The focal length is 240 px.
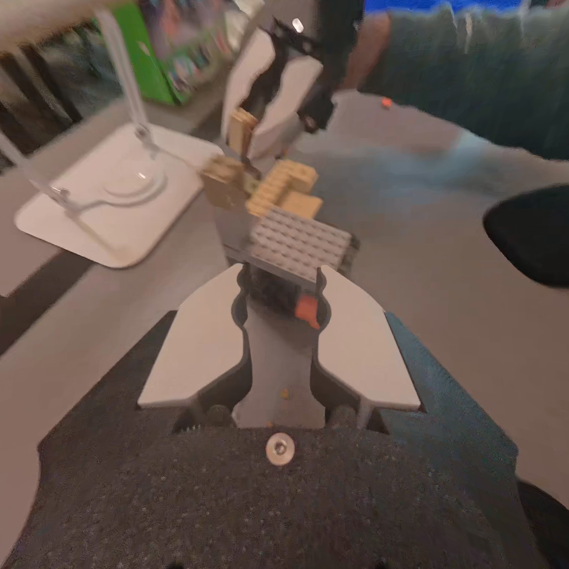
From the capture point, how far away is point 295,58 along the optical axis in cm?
21.5

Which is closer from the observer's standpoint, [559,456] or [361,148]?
[559,456]

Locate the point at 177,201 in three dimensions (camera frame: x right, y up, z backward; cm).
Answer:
(-13.4, 10.4, -30.0)

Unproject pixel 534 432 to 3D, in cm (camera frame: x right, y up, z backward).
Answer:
(22.0, -13.0, -21.0)

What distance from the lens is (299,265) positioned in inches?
6.35

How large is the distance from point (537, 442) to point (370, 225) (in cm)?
25.7

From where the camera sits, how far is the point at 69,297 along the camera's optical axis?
242mm

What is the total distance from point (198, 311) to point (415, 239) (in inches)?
11.53

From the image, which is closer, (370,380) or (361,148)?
(370,380)

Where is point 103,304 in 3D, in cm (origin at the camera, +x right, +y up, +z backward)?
(-18.3, -2.1, -24.1)

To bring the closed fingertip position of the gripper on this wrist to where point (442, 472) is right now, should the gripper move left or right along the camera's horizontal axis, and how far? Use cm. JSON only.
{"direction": "right", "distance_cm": 3.4}

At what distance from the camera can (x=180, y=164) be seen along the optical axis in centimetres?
33.0

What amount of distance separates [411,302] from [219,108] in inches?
16.64

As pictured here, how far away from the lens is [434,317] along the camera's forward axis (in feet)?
0.83

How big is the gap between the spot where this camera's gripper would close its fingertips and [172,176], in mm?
267

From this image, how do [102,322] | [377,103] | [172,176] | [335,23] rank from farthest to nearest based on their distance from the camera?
[377,103]
[172,176]
[102,322]
[335,23]

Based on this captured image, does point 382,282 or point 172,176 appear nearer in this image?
point 382,282

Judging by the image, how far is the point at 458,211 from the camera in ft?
1.05

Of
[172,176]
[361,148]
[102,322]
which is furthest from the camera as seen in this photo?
[361,148]

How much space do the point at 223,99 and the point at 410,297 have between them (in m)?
0.44

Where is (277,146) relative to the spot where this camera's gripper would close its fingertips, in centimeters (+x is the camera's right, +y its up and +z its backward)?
(-0.5, 12.2, -8.3)

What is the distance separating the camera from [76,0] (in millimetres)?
171

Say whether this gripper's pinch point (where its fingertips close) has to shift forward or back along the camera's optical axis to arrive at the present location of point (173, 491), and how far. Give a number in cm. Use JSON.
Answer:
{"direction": "back", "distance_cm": 10.1}

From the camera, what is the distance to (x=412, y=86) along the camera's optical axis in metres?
0.26

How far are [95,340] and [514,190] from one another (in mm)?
556

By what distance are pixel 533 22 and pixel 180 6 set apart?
1.398 feet

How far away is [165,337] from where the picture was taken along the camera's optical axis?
0.260 feet
